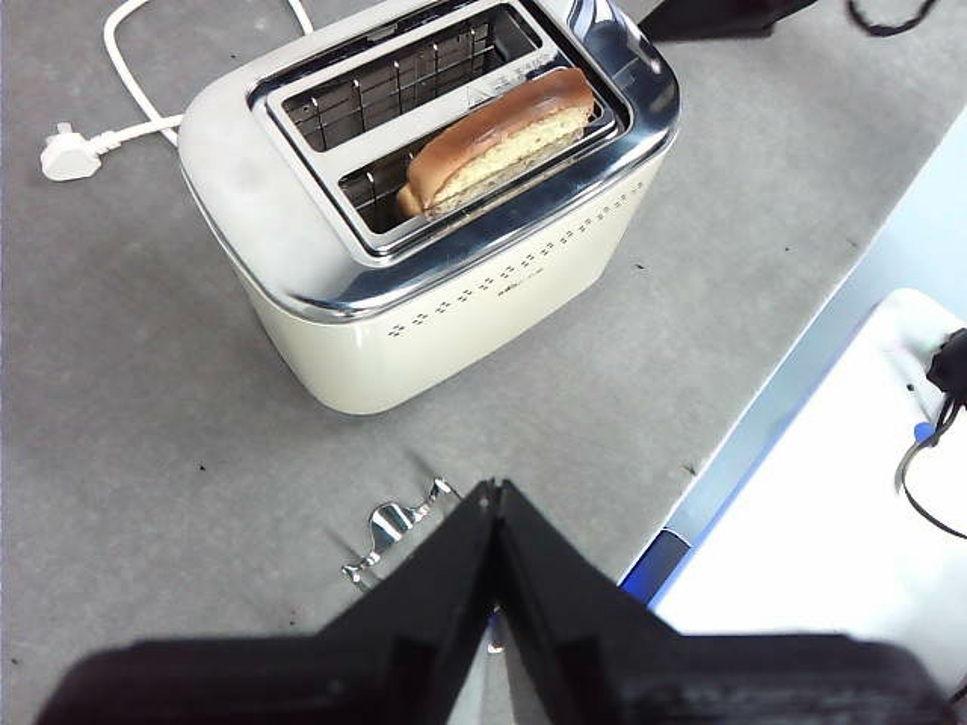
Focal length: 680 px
Is the breadth of the bread near (x=538, y=117) smaller than 2cm?
No.

Along whichever side is longest, how long is the bread near (x=538, y=117)? Answer in a sentence.
That's around 10.5cm.

How far from the camera would you say the bread near (x=538, y=117) is? Tell me briefly.
Looks like 31.6cm.

